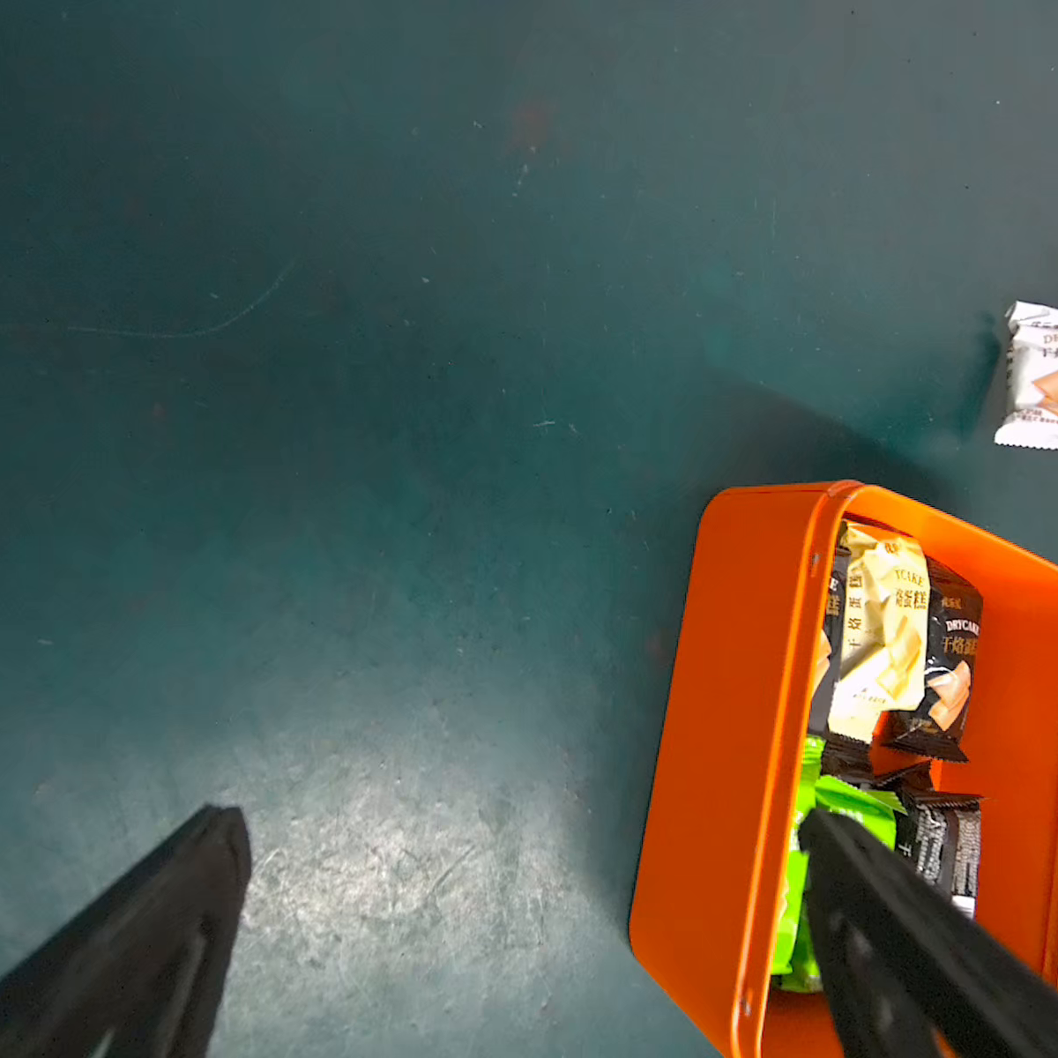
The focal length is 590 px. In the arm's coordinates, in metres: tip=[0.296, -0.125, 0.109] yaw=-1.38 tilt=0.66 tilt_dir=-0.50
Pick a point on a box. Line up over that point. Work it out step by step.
Box: at (741, 688)
Where the gripper would land: (386, 700)
Offset right in the image: about 0.110 m
Offset up in the image: about -0.001 m
Image right, in the arm's axes = (cos(yaw), sin(yaw)) = (cos(-1.38), sin(-1.38)) = (0.190, -0.982)
Image up, in the arm's axes = (-sin(yaw), cos(yaw)) = (0.982, 0.190)
Move = offset right * image right + offset up * image up = 0.110 * (0.190, -0.982) + (-0.001) * (0.982, 0.190) = (0.020, -0.108) m
Target = tip + move = (0.296, -0.125) + (0.020, -0.108) = (0.316, -0.233) m
Distance to move = sqrt(0.020^2 + (-0.108)^2) = 0.110 m
Lined up to begin with (within 0.02 m)? 0.110 >= 0.02, so no
